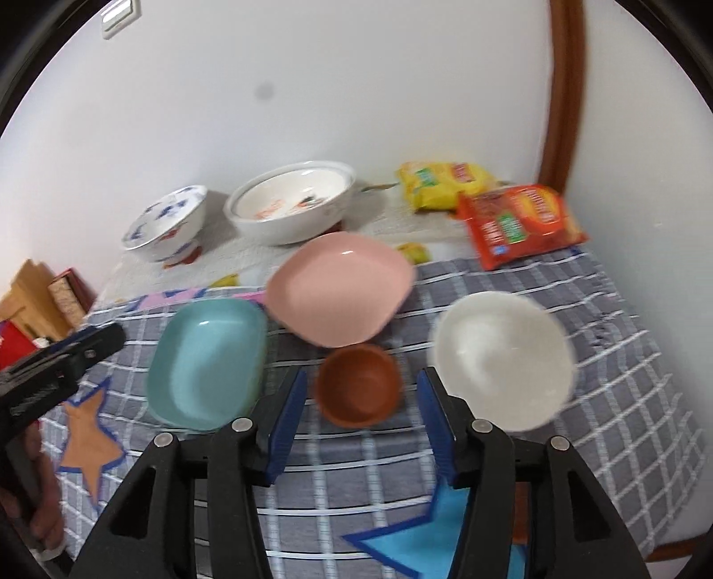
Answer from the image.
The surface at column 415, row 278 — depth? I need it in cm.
31.1 cm
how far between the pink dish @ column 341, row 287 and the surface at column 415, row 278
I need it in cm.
8.6 cm
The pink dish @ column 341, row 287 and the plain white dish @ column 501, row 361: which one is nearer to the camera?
the plain white dish
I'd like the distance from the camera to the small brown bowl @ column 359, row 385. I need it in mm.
225 mm
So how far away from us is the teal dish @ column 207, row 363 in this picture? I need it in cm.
25.3 cm
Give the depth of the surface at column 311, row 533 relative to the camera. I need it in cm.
15.2 cm
